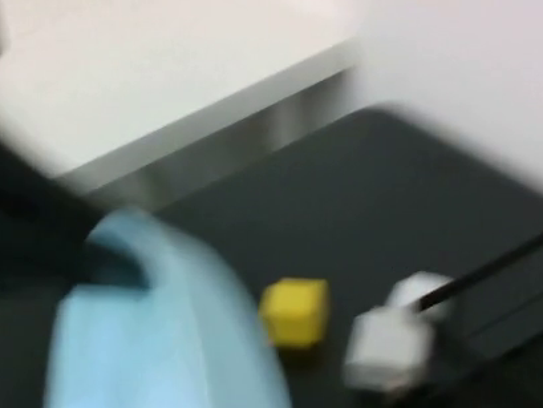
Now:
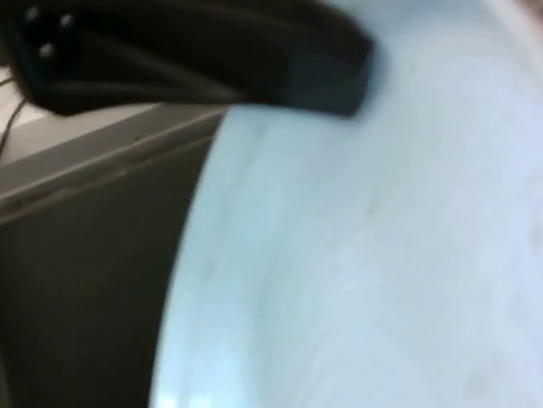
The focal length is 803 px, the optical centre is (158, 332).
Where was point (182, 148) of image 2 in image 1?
hidden
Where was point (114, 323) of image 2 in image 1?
out of view
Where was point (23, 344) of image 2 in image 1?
out of view
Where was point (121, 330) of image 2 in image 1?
out of view
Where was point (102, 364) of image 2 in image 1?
out of view
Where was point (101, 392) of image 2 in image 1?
out of view
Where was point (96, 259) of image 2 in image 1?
out of view
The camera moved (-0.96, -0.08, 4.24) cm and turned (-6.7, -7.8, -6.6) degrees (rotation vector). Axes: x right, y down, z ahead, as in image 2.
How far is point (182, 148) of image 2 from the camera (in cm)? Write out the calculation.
Match in image 1: hidden, so can't triangulate
Estimated depth ≈ 71.5 cm
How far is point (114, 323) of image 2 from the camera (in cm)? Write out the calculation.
Match in image 1: out of view, so can't triangulate
Estimated depth ≈ 60.2 cm
